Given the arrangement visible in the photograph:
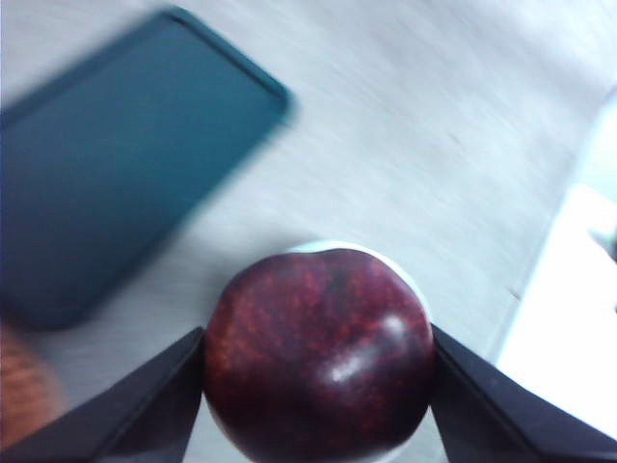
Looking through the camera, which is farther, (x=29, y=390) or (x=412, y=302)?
(x=29, y=390)

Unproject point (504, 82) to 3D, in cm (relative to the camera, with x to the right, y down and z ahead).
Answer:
(20.6, -16.3, 48.0)

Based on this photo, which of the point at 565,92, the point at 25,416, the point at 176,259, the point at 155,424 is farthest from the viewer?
the point at 565,92

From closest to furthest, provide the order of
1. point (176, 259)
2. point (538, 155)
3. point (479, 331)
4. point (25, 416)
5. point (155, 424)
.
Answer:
point (155, 424)
point (25, 416)
point (176, 259)
point (479, 331)
point (538, 155)

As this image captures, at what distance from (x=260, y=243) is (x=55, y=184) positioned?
151mm

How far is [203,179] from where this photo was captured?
345 millimetres

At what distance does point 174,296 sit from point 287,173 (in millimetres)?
136

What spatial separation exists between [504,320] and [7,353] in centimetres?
34.6

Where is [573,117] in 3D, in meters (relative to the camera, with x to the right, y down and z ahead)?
(0.283, -0.126, 0.485)

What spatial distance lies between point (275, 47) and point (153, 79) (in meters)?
0.119

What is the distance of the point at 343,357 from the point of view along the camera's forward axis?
9.3 cm

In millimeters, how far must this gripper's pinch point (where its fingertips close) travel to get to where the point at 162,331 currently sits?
206

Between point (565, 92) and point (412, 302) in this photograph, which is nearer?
point (412, 302)

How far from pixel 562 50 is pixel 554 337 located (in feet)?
1.170

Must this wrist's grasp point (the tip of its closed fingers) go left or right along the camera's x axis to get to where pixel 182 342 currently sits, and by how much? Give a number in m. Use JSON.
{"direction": "left", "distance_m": 0.034}

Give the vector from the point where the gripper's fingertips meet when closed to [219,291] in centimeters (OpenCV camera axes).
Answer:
(-7.1, 1.4, 19.4)

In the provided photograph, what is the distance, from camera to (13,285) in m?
0.281

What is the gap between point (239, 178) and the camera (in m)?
0.356

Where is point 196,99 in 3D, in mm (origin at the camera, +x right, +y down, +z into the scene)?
(-101, -112, 372)

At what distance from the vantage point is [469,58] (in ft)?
1.578

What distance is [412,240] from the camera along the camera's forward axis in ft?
1.228

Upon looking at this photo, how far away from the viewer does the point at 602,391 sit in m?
0.362

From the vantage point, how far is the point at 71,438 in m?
0.072

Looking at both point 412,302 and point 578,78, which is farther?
point 578,78

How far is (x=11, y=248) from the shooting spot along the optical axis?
0.952ft

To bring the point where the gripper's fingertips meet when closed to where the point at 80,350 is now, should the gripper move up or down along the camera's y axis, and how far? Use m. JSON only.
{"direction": "down", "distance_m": 0.046}

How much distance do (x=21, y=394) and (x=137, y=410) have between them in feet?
0.561
